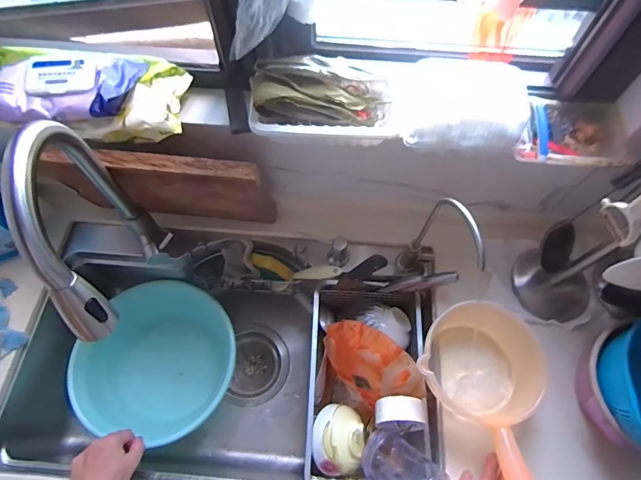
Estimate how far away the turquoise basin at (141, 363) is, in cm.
84.2
